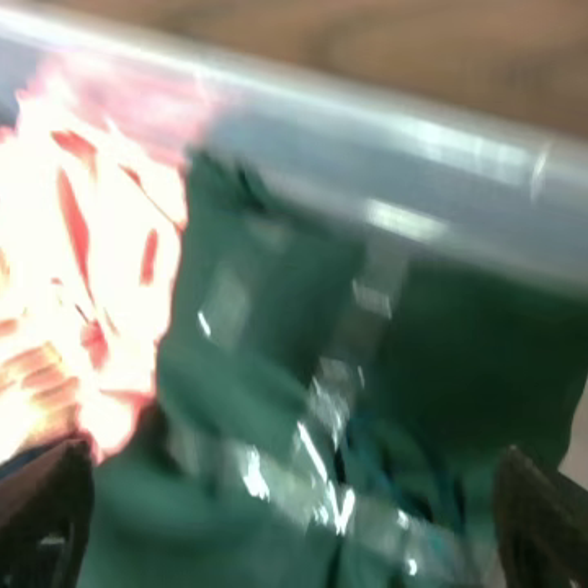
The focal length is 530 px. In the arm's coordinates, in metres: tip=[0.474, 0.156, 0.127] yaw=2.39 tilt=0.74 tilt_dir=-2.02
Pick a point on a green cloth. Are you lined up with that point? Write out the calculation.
Green cloth: at (495, 342)
Where the gripper would land if lowered straight down: (356, 466)
Offset right in the image ≈ 0.044 m
Offset up in the image ≈ 0.037 m
Image right, in the arm's axes = (cos(yaw), sin(yaw)) = (cos(2.39), sin(2.39)) = (-0.731, 0.683)
Image up, in the arm's axes = (-sin(yaw), cos(yaw)) = (-0.683, -0.731)
Move = offset right * image right + offset up * image up = 0.044 * (-0.731, 0.683) + 0.037 * (-0.683, -0.731) = (-0.057, 0.003) m
New position = tip + move = (0.474, 0.156) + (-0.057, 0.003) = (0.417, 0.159) m
Distance to move = sqrt((-0.057)^2 + 0.003^2) = 0.057 m
Lined up (within 0.02 m)? 0.057 >= 0.02, so no
